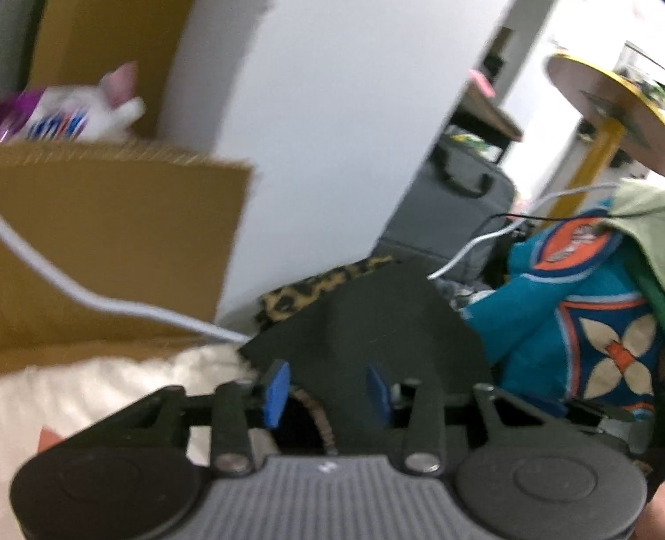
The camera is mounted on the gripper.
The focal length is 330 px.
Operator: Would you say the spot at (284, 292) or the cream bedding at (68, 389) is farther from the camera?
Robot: It's the spot at (284, 292).
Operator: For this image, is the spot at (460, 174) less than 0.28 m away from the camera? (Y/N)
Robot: N
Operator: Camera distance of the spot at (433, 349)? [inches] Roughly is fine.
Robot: About 12 in.
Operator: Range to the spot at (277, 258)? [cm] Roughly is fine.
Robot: 34 cm.
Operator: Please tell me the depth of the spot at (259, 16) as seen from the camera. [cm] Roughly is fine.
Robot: 18 cm, roughly.
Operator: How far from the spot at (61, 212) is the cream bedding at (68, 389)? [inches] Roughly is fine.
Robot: Best guess: 6 in.
